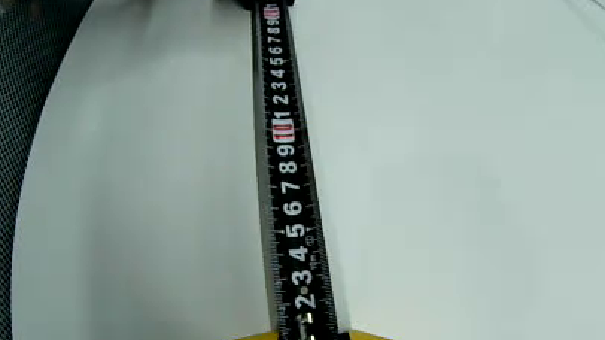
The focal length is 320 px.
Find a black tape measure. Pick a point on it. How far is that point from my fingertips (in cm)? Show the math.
Where the fingertips would meet: pixel (324, 319), depth ~ 12.5 cm
Black tape measure: pixel (295, 246), depth ~ 12.0 cm
Forward = object depth - fingertip depth = 12.0 - 12.5 = -0.5 cm
Right of the fingertips ~ -1.2 cm
Down from the fingertips ~ -3.4 cm
Total distance = sqrt(forward**2 + right**2 + down**2) = sqrt((-0.5)**2 + (-1.2)**2 + (-3.4)**2) = 3.6 cm
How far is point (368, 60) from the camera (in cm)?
17.3
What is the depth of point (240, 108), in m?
0.161
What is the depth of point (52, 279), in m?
0.121
